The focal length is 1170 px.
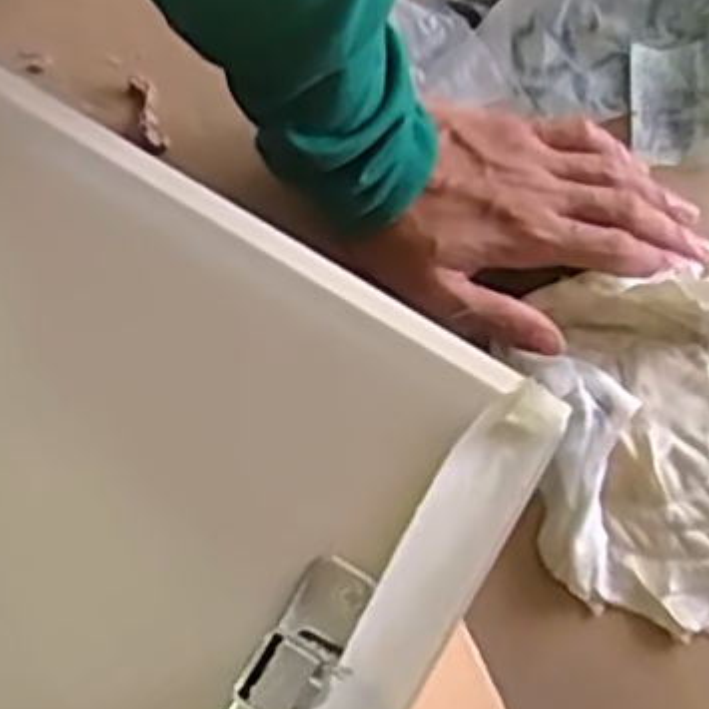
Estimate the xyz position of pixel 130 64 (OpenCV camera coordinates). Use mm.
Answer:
(-114, -148, 592)

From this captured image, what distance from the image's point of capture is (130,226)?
33.5 centimetres

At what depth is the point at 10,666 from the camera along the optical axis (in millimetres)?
321

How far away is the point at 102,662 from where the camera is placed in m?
0.318

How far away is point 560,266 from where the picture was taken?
0.553 m

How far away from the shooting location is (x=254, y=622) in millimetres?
312

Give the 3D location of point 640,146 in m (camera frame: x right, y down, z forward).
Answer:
(0.143, -0.105, 0.580)

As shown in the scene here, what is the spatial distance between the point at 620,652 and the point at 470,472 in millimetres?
252

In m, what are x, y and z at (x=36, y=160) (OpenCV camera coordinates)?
(-0.092, -0.057, 0.340)

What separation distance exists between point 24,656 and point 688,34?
437 mm

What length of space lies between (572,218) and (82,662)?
313 mm

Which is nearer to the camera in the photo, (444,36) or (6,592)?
(6,592)

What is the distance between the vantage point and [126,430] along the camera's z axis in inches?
12.79

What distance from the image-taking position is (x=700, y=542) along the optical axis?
0.535m

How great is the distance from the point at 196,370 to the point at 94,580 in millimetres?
62

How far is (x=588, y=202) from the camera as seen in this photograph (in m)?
0.538

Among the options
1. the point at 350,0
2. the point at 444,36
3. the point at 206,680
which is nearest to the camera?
the point at 206,680

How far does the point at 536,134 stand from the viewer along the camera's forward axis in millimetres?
556

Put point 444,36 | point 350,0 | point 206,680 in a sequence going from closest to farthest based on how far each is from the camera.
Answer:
point 206,680
point 350,0
point 444,36

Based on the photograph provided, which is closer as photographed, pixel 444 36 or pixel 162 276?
pixel 162 276

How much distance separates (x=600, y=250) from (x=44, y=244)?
285 millimetres

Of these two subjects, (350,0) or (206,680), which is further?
(350,0)

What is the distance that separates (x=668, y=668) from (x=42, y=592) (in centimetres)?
31.9
